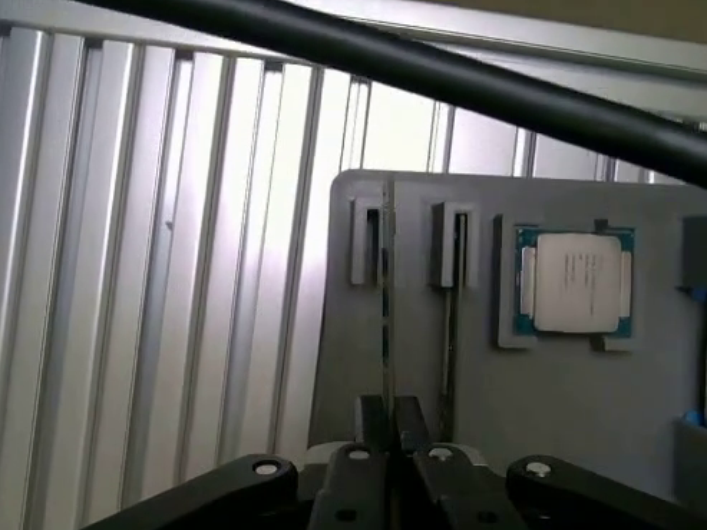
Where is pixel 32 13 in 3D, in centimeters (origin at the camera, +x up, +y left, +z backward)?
(11.0, 14.1, -24.0)

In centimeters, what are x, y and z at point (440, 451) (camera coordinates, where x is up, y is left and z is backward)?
(-3.8, -1.8, -11.6)

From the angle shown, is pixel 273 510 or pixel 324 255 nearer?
pixel 273 510

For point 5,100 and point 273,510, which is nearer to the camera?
point 273,510

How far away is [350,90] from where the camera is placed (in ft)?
0.829

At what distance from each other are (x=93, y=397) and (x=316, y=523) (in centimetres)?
19.0

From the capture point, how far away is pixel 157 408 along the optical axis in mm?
243

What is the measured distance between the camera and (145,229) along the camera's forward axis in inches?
9.60

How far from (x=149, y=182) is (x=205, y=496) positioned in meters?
0.181

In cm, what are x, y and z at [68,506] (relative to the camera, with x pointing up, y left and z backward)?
(-10.4, 12.2, -23.9)

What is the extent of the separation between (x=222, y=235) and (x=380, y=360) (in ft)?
0.286

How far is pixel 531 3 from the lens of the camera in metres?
1.086

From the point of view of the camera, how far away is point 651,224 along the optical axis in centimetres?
25.3

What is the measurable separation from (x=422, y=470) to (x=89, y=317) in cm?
18.6

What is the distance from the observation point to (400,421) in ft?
0.445

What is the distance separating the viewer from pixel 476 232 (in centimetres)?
22.8

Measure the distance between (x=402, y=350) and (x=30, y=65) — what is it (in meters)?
0.203

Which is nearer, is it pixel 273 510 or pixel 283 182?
pixel 273 510

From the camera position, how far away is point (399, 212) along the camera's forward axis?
0.243 metres

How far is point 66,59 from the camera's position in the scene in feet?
0.792
